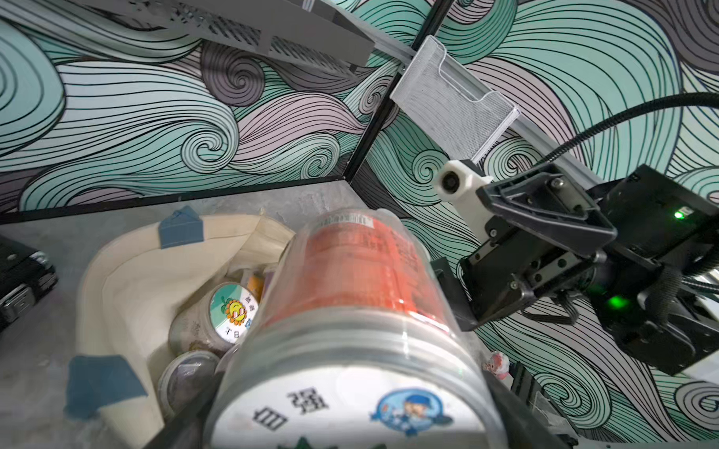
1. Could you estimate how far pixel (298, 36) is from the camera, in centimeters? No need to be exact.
34 centimeters
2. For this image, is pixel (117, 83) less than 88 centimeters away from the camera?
Yes
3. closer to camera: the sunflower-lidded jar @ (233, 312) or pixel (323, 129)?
The sunflower-lidded jar @ (233, 312)
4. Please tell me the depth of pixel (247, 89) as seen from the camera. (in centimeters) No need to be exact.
51 centimeters
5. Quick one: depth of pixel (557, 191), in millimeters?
197 millimeters
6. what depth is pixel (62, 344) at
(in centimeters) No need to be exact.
31 centimeters
